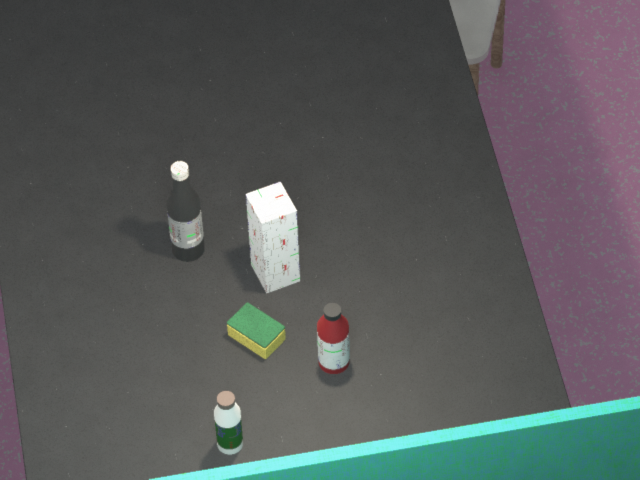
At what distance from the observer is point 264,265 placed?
14.238 ft

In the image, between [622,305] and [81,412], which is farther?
[622,305]

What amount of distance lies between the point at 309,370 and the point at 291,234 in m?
0.240

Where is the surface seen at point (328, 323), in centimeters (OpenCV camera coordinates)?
(1.5, 14.3, 419.8)

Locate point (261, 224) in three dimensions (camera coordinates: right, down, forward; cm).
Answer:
(-10.1, -2.7, 424.8)

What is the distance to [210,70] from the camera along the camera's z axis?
4.735 m

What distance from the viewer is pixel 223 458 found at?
4193 mm

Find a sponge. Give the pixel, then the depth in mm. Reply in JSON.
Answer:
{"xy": [256, 330], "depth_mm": 4308}

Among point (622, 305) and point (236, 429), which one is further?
point (622, 305)

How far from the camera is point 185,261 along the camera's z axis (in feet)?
14.609

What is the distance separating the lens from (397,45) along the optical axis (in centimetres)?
476.3

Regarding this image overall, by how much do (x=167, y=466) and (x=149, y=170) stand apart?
65.5 centimetres

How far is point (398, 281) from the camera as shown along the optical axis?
4.414 metres

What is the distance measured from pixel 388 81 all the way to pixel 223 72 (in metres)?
0.318

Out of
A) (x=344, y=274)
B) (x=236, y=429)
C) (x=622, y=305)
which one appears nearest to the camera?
(x=236, y=429)

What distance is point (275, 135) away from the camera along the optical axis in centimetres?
463.1

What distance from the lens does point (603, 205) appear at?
5.657 metres

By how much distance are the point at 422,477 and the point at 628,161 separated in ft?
7.467
